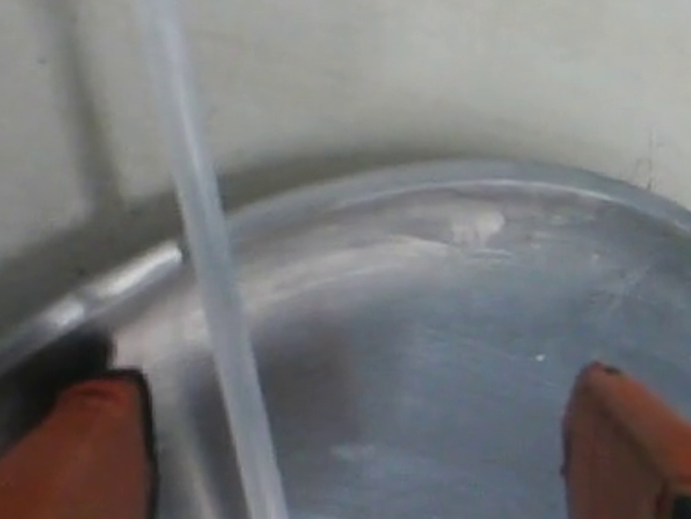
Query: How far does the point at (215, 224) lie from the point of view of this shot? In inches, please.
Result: 4.9 inches
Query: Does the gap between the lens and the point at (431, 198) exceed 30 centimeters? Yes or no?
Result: no
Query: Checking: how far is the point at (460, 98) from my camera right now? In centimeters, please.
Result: 14.9 centimeters
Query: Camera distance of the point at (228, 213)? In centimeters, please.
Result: 12.7 centimeters
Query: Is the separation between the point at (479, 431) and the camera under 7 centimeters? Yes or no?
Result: no
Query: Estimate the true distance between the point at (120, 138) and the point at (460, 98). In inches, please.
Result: 2.3 inches
